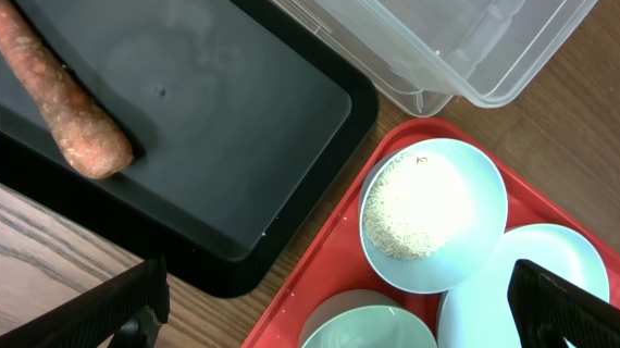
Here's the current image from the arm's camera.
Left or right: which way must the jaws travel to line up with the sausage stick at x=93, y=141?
left

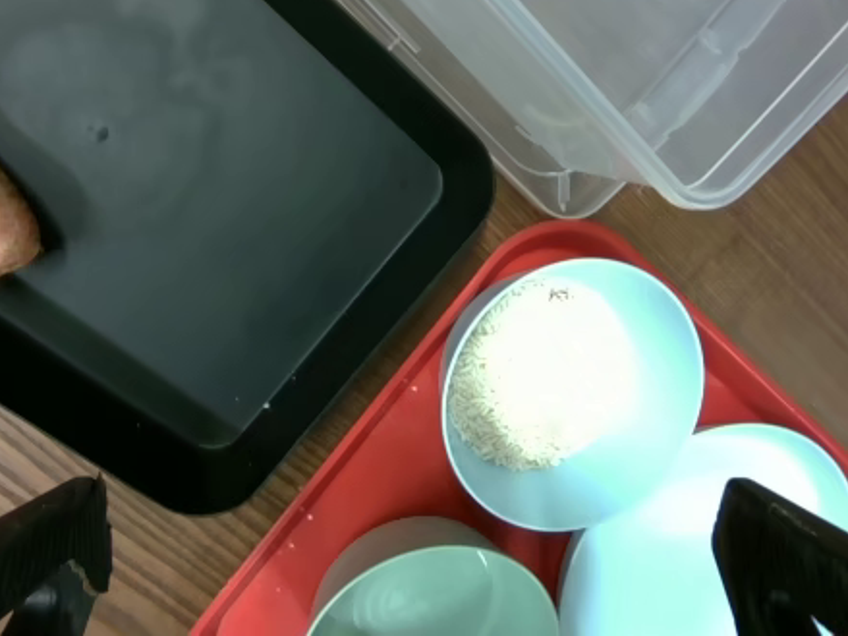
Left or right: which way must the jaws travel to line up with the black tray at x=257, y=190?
left

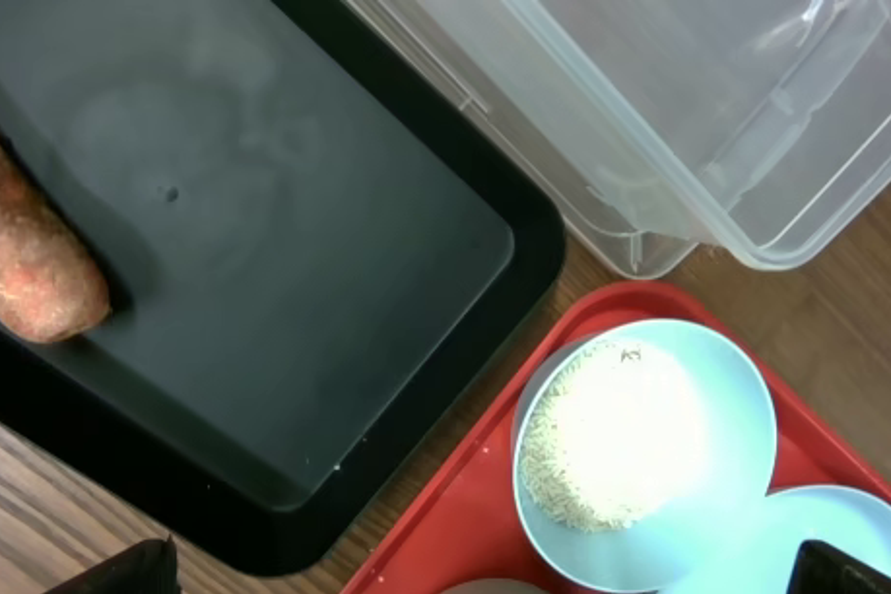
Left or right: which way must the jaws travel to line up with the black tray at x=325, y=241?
left

